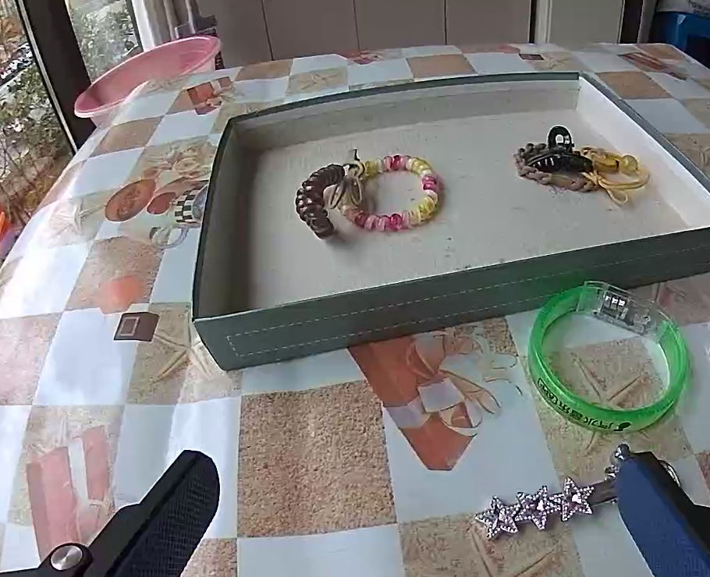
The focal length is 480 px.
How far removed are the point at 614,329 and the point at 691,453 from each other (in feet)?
0.238

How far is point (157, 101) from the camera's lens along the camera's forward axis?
477 millimetres

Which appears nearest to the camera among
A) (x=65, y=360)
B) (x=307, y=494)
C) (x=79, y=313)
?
(x=307, y=494)

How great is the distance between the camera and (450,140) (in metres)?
0.337

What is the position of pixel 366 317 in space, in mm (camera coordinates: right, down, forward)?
(5, 13, 208)

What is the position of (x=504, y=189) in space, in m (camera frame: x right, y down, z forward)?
(0.092, -0.062, 0.285)

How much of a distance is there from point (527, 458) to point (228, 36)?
1598 millimetres

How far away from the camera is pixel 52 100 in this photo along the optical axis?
100.7 centimetres

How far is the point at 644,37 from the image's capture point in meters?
1.232

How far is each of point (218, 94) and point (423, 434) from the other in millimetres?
422

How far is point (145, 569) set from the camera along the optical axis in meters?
0.073

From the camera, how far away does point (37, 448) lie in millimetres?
196

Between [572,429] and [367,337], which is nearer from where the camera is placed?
[572,429]

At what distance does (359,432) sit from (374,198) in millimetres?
154

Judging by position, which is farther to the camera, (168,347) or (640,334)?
(168,347)

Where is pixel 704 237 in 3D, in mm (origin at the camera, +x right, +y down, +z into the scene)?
(179, -30, 200)

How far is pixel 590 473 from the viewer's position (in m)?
0.161

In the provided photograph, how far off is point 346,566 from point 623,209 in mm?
251

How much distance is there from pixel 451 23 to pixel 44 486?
160.9 centimetres

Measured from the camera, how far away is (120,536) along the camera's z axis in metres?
0.073

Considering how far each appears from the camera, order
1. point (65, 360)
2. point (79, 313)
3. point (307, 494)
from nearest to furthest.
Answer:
point (307, 494)
point (65, 360)
point (79, 313)

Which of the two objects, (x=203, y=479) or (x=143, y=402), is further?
(x=143, y=402)

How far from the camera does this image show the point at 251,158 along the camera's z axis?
35.6 centimetres
